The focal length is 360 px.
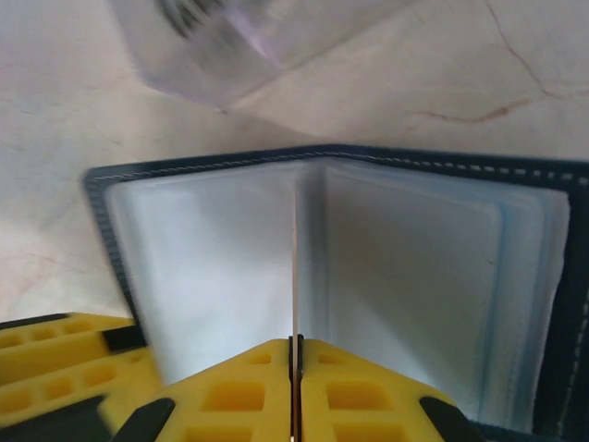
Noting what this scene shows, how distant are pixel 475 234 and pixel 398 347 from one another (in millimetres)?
49

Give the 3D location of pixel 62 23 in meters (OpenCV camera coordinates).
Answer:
(-0.102, -0.087, 0.157)

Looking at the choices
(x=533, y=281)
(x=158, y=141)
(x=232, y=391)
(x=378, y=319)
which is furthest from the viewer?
(x=158, y=141)

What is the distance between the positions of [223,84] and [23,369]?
126 millimetres

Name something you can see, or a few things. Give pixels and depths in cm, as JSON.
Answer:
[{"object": "open card holder", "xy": [442, 161], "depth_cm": 10.4}]

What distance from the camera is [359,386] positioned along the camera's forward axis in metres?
0.07

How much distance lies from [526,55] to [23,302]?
323mm

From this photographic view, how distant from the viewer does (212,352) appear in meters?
0.15

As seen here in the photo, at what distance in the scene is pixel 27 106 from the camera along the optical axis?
18.6cm

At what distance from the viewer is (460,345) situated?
11.1cm

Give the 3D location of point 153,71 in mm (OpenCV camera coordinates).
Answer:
(-56, -59, 142)

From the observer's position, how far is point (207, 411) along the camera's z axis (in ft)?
0.20

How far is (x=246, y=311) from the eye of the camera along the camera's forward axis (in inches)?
5.79

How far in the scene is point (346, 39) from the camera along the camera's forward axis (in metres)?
0.11

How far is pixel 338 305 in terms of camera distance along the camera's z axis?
0.13m

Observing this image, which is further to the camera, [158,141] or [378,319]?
[158,141]

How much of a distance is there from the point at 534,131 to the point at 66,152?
0.20m

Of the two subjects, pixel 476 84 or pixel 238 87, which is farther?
pixel 238 87
